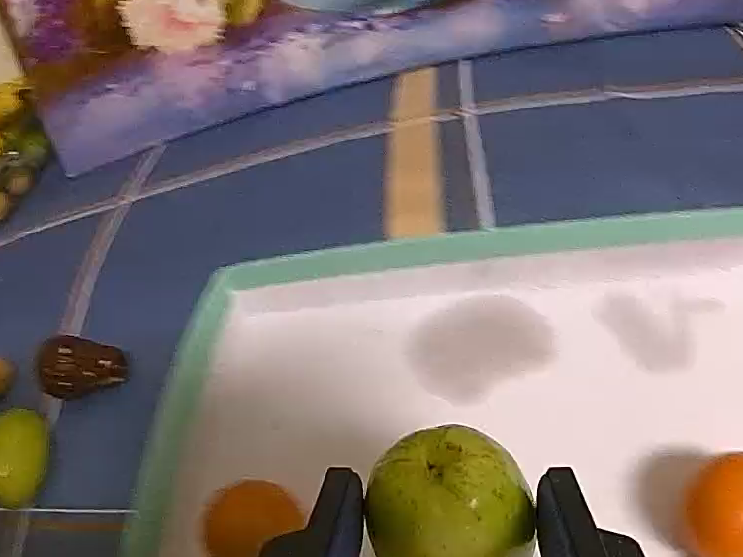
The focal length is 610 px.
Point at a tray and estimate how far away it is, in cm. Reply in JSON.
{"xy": [630, 347], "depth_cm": 22.3}
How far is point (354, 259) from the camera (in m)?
0.250
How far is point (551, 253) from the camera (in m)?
0.238
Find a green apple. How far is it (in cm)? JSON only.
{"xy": [448, 508], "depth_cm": 10.5}
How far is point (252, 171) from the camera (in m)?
0.353
